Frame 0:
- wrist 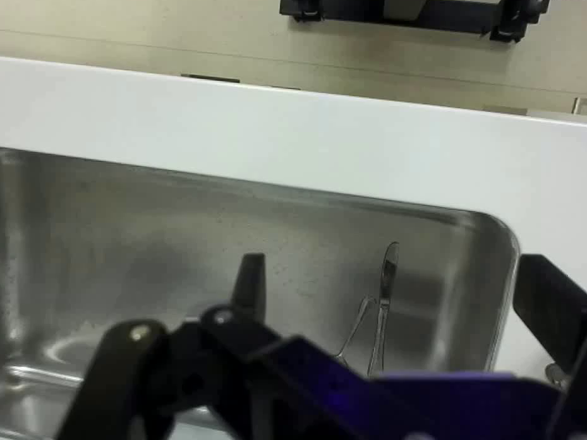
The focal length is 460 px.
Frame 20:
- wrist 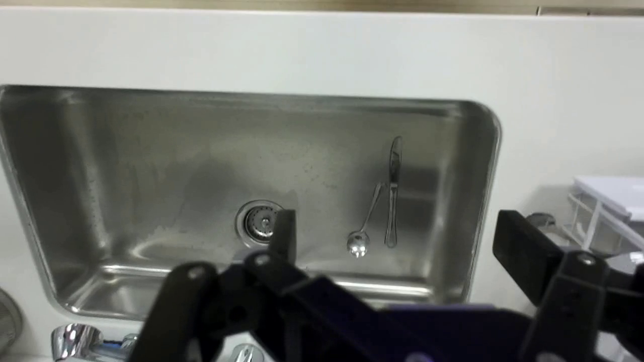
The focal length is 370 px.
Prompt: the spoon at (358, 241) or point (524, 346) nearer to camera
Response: Point (524, 346).

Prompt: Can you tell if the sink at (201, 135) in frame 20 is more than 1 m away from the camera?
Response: Nope.

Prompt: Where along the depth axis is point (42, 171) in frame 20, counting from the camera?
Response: 0.620 m.

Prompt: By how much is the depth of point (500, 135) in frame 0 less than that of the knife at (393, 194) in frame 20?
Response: 0.229 m.

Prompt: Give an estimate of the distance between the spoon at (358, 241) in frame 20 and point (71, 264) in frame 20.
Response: 0.540 m.

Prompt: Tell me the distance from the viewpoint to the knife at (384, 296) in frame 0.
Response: 0.665 m.

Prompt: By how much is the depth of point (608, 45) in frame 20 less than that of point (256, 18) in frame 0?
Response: 0.513 m.

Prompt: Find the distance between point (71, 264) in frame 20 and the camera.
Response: 0.689 m.

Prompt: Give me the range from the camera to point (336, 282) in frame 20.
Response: 0.745 m.

